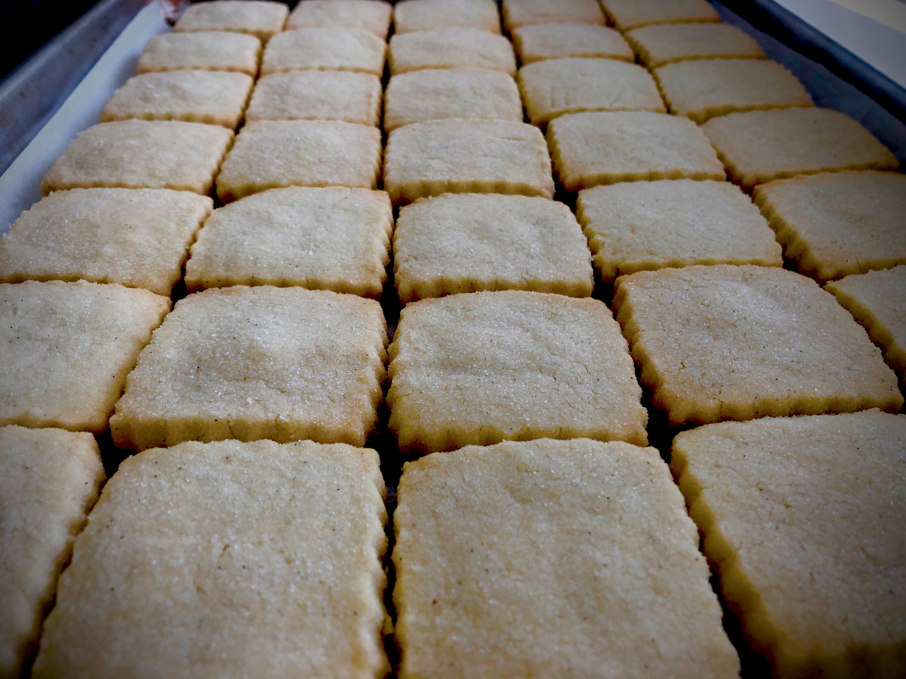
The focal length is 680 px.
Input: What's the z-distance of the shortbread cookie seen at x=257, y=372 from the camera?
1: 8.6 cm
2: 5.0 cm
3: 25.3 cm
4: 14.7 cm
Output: 4
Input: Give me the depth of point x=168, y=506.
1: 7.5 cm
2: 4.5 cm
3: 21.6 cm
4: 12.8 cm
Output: 4
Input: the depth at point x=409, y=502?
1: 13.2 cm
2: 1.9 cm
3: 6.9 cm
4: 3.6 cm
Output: 1
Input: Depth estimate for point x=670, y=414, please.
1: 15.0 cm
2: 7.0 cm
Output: 1
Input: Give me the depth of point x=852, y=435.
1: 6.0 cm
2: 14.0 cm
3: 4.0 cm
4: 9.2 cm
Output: 2
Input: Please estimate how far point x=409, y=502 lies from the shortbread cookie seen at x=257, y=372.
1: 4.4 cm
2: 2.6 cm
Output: 1
